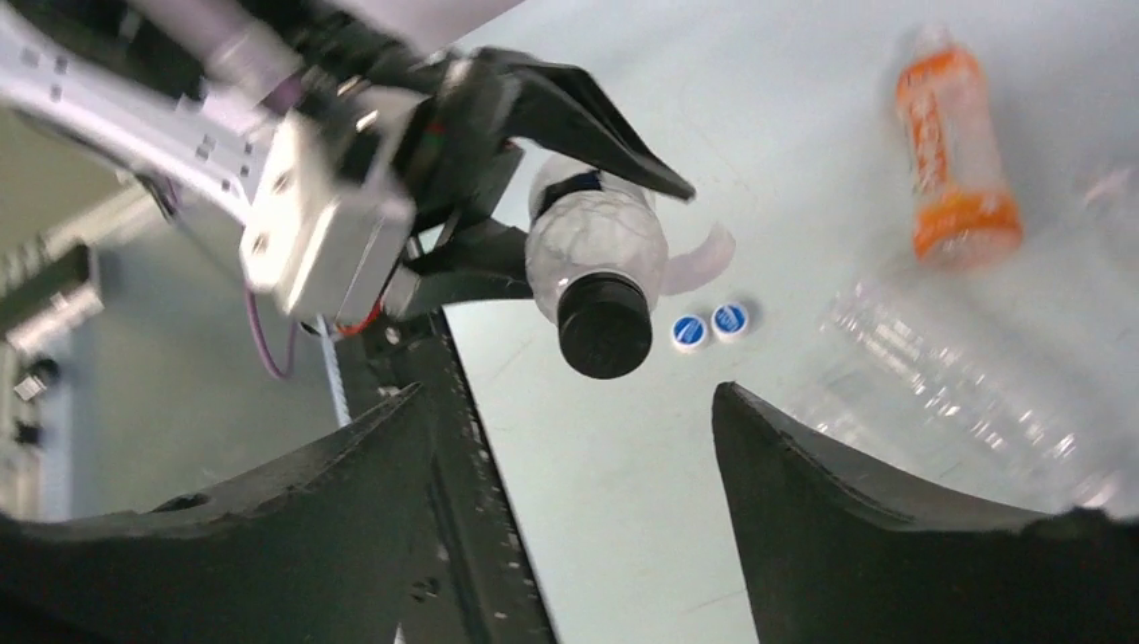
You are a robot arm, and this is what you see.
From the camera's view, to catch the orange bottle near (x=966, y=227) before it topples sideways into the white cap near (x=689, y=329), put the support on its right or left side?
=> left
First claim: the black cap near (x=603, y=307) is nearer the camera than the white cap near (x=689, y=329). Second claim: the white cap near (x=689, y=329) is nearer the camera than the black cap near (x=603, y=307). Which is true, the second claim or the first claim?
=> the first claim
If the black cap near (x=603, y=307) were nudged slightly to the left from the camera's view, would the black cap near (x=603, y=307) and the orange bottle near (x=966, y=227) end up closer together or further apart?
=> further apart
